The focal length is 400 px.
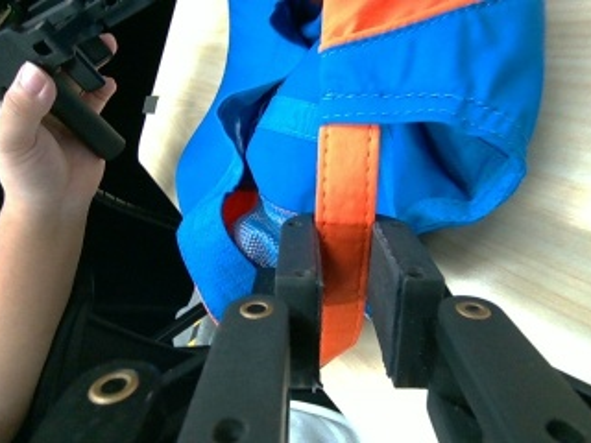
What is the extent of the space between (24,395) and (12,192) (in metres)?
0.193

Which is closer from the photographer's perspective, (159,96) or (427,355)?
(427,355)

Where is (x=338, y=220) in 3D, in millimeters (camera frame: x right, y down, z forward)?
(11, 0, 103)

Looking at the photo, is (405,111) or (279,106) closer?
(405,111)

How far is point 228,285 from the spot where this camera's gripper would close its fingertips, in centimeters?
8.6

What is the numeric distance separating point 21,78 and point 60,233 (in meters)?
0.128

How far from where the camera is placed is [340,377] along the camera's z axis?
16.4cm

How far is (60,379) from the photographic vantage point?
0.379 meters

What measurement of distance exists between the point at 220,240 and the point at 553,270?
12.9cm

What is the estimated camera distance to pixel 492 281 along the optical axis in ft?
0.387

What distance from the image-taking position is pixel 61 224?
12.54 inches

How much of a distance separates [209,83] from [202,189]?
0.140 m

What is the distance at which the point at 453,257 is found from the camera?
0.412 feet

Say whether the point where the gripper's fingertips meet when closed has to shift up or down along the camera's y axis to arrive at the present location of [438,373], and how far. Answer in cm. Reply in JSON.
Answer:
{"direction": "down", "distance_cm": 2.1}

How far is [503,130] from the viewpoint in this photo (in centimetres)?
8.2

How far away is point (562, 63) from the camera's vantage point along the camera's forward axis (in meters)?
0.110

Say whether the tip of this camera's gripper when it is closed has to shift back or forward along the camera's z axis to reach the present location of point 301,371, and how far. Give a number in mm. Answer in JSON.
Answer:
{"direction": "back", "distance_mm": 32}

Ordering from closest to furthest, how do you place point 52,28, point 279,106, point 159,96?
point 279,106 → point 52,28 → point 159,96

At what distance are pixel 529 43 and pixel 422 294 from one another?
0.206ft

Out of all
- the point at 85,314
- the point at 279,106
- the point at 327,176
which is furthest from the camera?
the point at 85,314

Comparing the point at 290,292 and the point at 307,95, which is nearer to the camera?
the point at 290,292

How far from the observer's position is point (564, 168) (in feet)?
0.348

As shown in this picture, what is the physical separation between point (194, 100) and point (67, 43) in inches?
5.00

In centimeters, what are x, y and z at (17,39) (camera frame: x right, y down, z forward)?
(-15.4, -10.1, 22.6)

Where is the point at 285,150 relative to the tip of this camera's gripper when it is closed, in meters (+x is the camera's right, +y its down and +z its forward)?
(-0.016, -0.032, 0.032)

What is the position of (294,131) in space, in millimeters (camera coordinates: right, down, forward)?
(0, -32, 141)

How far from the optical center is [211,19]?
35.1cm
